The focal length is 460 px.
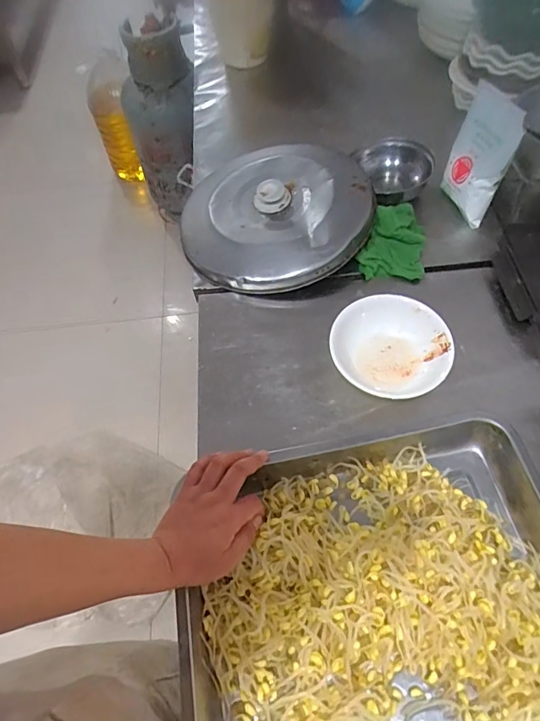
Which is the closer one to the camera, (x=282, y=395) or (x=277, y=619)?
(x=277, y=619)

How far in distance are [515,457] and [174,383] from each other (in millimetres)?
1507

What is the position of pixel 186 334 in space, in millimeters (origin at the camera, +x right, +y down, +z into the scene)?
(-329, -101, 1826)

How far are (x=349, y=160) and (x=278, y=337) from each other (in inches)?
16.80

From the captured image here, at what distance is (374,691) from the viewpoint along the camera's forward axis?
1.414ft

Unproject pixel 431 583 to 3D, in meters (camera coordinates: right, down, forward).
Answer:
(0.156, 0.216, 0.449)

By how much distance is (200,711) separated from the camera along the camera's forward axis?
0.438 metres

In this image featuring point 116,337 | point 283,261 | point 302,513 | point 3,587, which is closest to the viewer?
point 3,587

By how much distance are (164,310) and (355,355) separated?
1323 millimetres

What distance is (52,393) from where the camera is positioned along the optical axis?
6.269 ft

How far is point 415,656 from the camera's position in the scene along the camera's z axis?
1.415 feet

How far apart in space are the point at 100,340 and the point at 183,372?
368mm

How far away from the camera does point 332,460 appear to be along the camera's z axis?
54.0 cm

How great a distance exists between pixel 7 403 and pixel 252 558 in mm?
1779

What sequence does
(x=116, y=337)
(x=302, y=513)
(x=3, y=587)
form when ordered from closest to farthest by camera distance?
(x=3, y=587), (x=302, y=513), (x=116, y=337)

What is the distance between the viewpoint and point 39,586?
35.0cm

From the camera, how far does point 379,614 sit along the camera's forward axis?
1.454 ft

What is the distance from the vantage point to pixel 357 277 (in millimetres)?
732

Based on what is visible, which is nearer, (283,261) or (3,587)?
(3,587)

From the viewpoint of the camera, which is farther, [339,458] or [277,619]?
[339,458]

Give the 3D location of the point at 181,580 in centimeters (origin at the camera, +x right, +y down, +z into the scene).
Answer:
(-8.2, 20.5, 43.3)

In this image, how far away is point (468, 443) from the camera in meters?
0.552

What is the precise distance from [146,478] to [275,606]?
3.384ft
